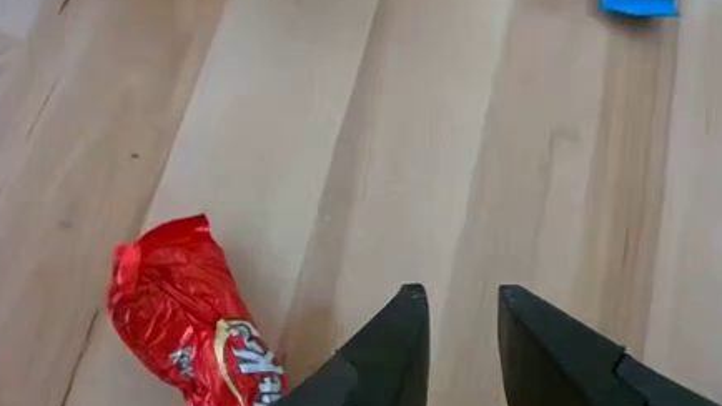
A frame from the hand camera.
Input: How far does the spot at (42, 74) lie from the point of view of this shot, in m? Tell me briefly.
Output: In camera coordinates, the spot at (42, 74) has a depth of 0.152 meters.
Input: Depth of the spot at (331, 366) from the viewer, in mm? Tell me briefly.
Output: Along the camera's viewing axis, the spot at (331, 366) is 71 millimeters out.
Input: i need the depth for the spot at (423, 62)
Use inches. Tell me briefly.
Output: The spot at (423, 62) lies at roughly 7.2 inches from the camera.
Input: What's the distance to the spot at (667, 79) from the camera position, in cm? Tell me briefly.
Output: The camera sees the spot at (667, 79) at a depth of 21.0 centimeters.
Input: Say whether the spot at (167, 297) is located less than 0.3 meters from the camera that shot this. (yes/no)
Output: yes
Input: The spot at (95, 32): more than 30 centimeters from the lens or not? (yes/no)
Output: no
